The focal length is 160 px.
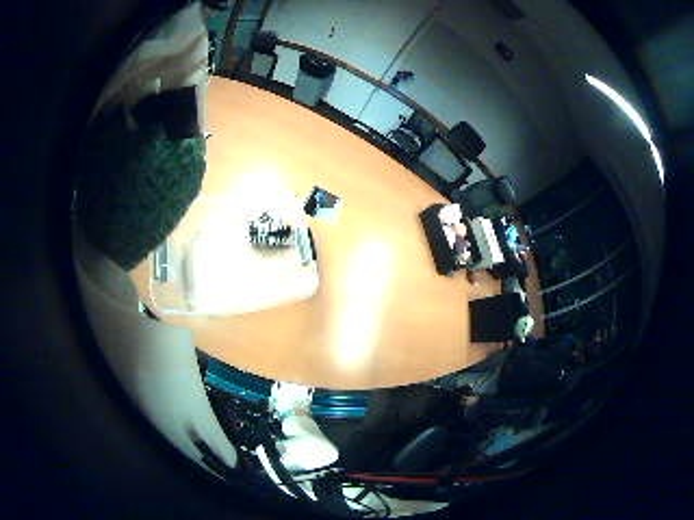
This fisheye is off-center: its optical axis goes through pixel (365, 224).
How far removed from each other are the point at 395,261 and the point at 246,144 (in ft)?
3.00

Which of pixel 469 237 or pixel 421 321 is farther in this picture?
pixel 469 237

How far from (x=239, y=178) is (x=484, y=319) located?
4.648 ft

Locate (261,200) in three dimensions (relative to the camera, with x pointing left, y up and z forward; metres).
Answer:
(0.297, 0.059, 0.400)

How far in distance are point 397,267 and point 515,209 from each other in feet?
11.03

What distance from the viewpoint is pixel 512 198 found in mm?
1289

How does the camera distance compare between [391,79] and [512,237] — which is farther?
[391,79]

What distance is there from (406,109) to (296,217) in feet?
8.20

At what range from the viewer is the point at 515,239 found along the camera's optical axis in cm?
104.6

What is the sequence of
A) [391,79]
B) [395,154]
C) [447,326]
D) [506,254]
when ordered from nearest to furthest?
[447,326] → [506,254] → [391,79] → [395,154]

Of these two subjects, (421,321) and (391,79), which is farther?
(391,79)

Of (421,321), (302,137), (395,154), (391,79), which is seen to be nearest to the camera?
(421,321)

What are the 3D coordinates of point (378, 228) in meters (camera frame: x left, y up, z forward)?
(-0.050, -0.034, 0.775)

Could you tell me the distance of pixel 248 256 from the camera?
1.410 ft

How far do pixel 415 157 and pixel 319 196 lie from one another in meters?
1.04

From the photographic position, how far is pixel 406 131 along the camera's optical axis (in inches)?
91.48

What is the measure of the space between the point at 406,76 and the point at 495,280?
9.058 ft

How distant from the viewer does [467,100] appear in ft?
5.85

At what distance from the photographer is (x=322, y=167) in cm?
77.5

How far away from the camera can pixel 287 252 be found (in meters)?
0.51

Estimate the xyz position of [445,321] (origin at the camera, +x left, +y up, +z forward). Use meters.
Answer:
(-0.404, -0.523, 0.710)

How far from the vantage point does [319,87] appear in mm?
1907

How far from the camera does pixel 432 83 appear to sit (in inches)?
69.43
